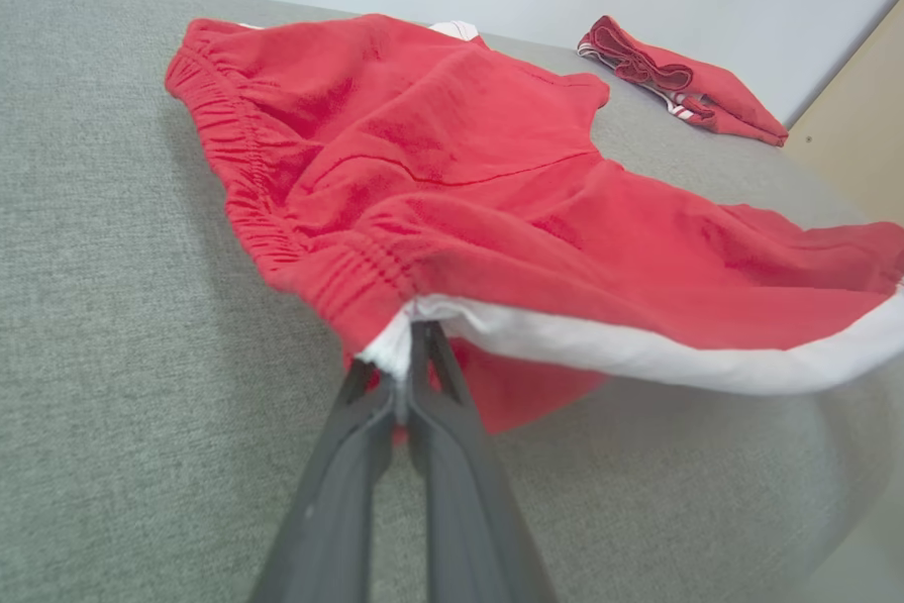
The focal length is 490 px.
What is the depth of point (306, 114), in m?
0.22
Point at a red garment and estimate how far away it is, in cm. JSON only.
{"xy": [701, 89], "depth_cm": 44.4}
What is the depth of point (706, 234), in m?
0.27
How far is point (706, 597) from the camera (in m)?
0.17
